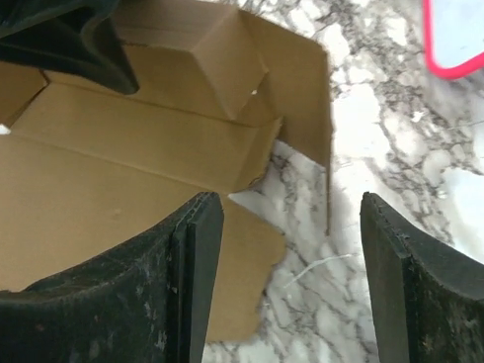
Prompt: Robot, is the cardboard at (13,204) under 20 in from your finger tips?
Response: yes

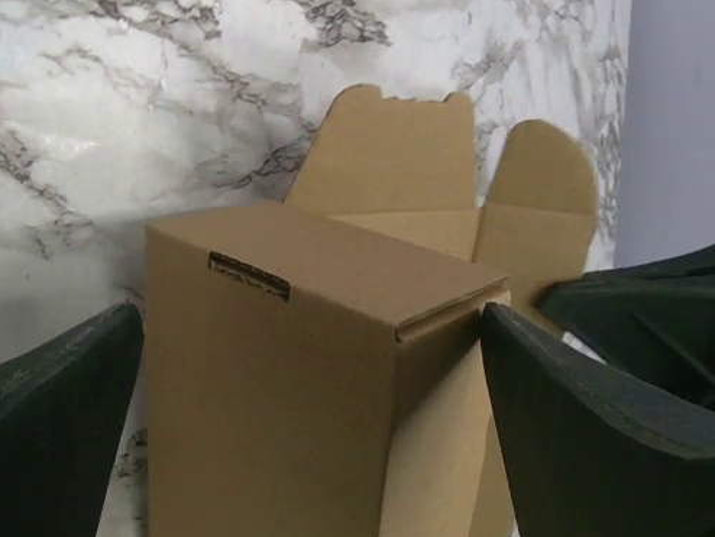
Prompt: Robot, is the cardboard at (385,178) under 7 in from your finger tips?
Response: yes

